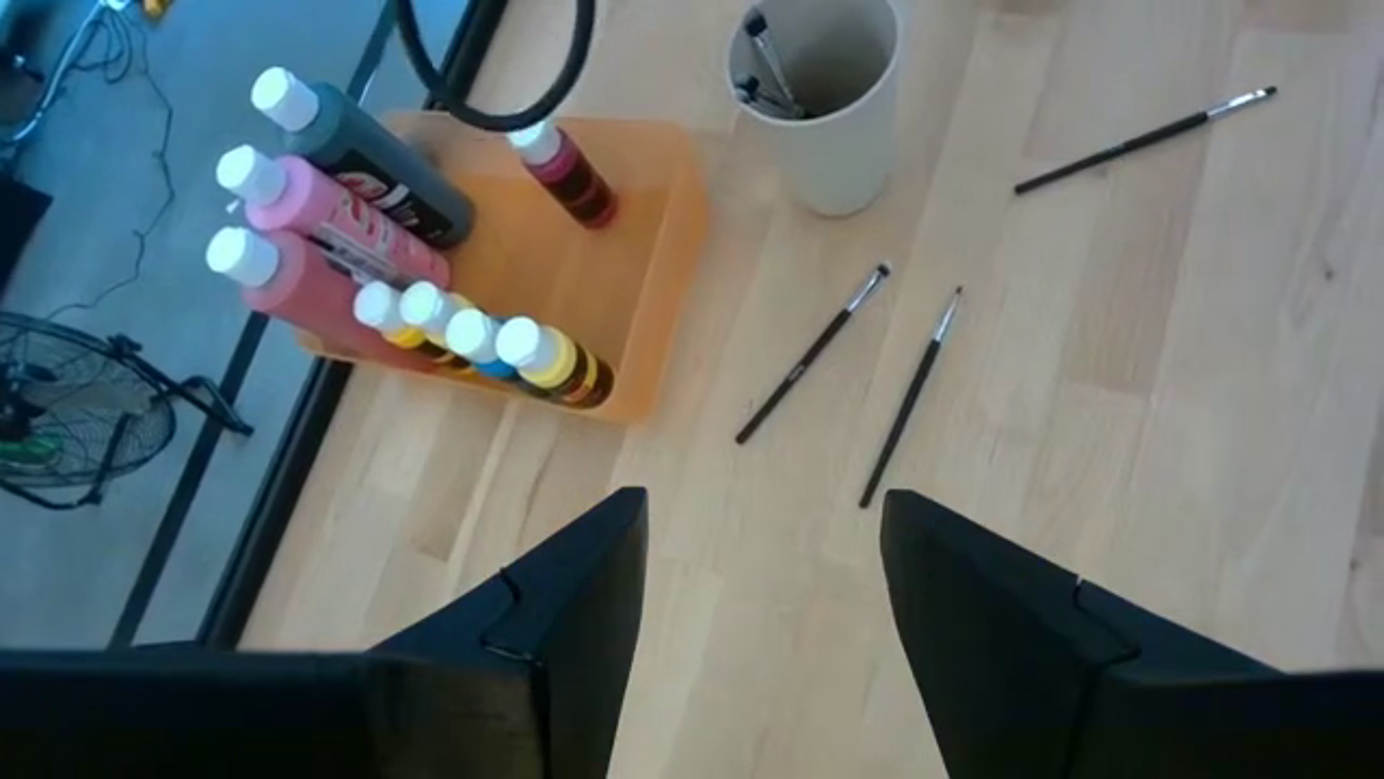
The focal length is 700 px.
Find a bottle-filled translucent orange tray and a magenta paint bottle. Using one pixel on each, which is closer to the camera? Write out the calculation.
Bottle-filled translucent orange tray: at (597, 282), depth ≈ 49.0 cm
Magenta paint bottle: at (299, 204), depth ≈ 40.3 cm
Depths: 40.3 < 49.0
Answer: magenta paint bottle
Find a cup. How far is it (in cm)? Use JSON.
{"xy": [833, 35], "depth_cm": 37.0}
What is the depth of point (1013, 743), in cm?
7.0
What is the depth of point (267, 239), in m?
0.391
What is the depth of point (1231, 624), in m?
0.331
